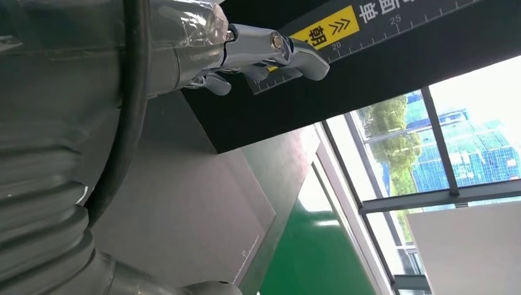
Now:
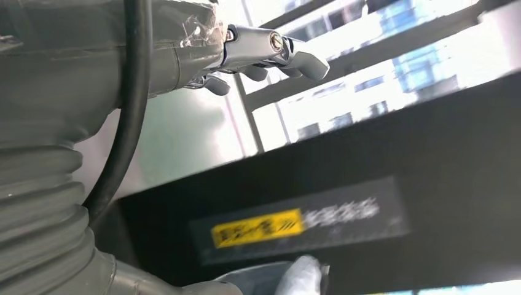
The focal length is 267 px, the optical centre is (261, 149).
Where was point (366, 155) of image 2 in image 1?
out of view
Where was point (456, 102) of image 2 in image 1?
out of view
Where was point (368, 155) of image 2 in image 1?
out of view
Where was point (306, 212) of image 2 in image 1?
[362, 5]
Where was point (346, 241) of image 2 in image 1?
[408, 27]
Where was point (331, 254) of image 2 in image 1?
[391, 47]
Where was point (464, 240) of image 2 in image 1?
out of view
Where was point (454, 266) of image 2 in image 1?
out of view
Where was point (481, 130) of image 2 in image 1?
out of view
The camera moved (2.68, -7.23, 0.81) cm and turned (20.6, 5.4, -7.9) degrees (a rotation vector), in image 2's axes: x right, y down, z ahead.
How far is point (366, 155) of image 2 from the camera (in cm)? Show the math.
Same point in image 1: out of view, so can't triangulate
Depth by eye ≈ 19.6 cm
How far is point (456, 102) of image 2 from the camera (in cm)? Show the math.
Same point in image 1: out of view, so can't triangulate
Depth by eye ≈ 17.5 cm
